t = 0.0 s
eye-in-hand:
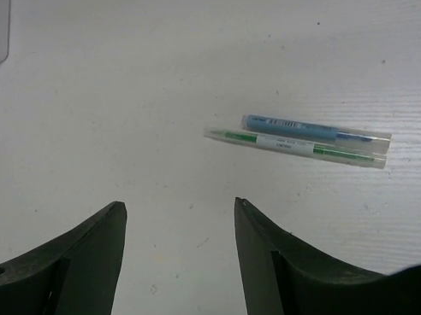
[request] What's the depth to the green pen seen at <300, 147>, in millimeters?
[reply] 282 millimetres
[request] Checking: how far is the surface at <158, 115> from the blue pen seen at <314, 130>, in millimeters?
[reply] 156 millimetres
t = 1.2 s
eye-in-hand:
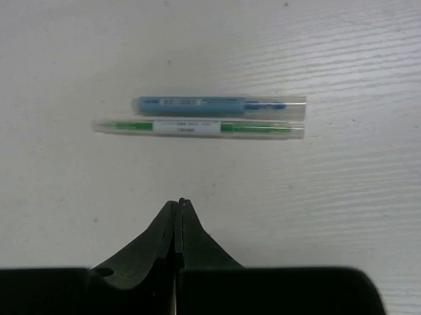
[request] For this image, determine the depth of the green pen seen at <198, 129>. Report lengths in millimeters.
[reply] 229 millimetres
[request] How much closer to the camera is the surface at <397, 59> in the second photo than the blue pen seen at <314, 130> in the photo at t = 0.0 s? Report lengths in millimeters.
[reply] 71 millimetres
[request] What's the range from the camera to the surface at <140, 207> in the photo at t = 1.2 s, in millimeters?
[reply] 244 millimetres
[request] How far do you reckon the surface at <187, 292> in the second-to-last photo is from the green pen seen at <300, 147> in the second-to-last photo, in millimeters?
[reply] 159 millimetres
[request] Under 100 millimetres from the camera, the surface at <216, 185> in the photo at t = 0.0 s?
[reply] No
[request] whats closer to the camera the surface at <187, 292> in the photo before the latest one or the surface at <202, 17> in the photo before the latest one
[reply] The surface at <187, 292> in the photo before the latest one
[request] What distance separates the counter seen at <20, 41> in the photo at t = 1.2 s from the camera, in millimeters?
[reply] 276 millimetres
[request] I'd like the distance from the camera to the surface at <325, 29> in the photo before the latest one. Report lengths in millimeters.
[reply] 306 millimetres
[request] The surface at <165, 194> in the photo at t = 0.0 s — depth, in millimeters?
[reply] 324 millimetres
